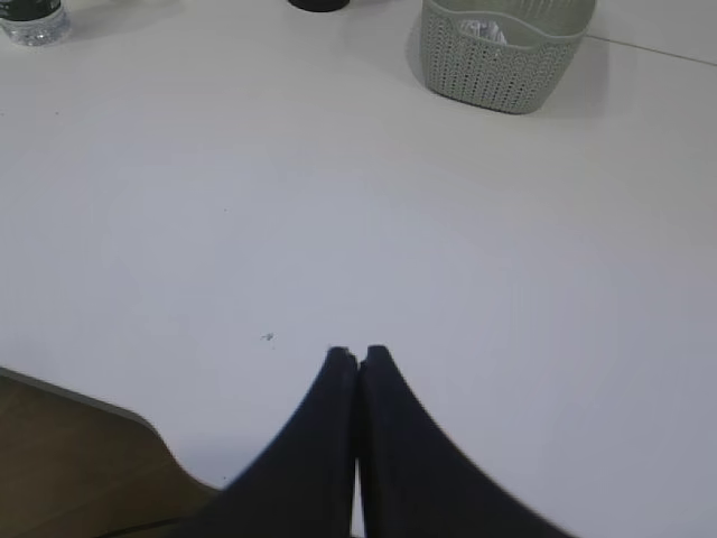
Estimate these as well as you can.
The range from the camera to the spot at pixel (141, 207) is 43.4 centimeters.
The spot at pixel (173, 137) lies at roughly 48.6 centimeters from the camera.
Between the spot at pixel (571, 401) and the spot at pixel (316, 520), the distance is 34.0 centimeters.
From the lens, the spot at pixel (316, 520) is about 6.1 centimeters away.
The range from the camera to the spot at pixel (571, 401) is 36.1 centimeters.
